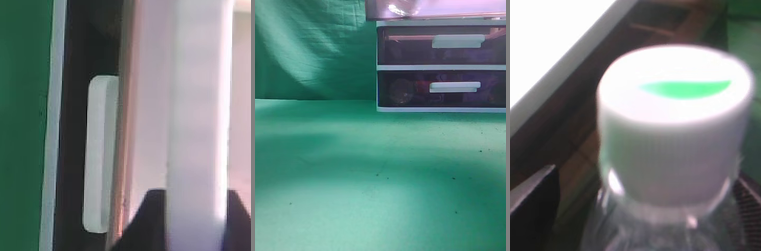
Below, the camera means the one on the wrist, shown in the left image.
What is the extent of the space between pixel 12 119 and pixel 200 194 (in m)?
0.281

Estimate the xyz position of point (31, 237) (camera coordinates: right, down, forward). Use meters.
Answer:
(-0.065, 0.078, 0.386)

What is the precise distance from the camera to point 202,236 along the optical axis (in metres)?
0.094

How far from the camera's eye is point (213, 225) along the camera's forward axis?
9.4 cm

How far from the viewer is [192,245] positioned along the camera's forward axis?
0.094 m

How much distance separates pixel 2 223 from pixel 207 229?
28.8cm

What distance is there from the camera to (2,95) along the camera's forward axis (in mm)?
351

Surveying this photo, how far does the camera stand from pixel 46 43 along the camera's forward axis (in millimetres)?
384

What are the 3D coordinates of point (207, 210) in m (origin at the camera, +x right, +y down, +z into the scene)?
(0.015, 0.015, 0.094)

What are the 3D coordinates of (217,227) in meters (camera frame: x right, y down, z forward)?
(0.017, 0.018, 0.095)

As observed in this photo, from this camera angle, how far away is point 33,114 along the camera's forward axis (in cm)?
37.8

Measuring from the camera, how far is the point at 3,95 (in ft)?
1.156

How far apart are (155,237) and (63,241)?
0.248 metres

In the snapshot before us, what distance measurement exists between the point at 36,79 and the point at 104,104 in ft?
0.285

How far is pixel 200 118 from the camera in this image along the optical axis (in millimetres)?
95

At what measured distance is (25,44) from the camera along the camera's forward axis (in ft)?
1.202

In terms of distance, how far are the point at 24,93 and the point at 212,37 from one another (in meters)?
0.287
